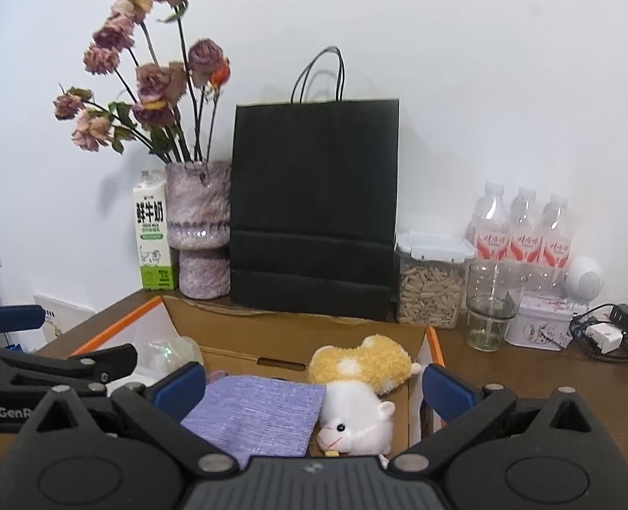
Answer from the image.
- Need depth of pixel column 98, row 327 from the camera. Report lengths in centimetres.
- 45.0 cm
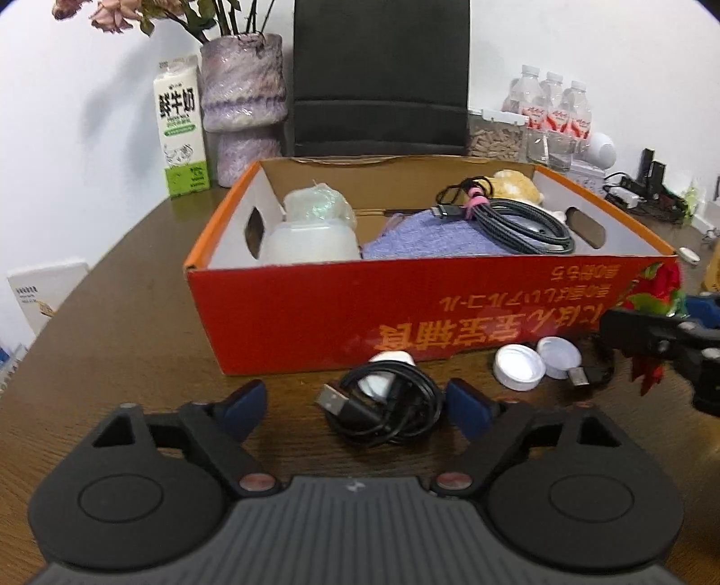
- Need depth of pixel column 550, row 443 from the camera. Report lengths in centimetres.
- 7.9 cm
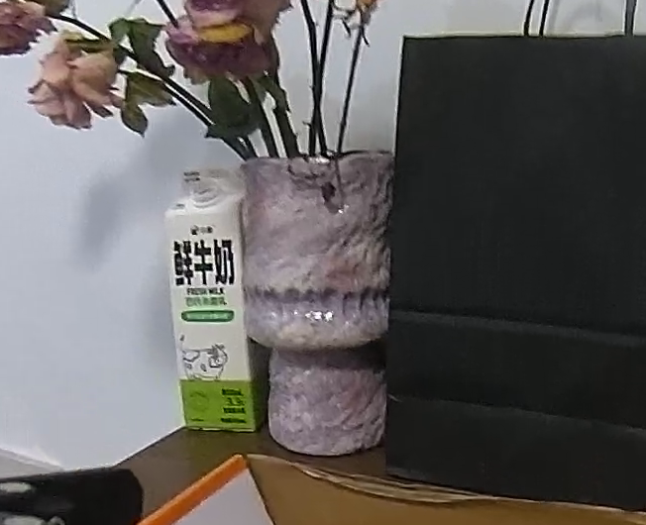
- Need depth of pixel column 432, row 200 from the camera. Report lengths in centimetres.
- 51.5 cm
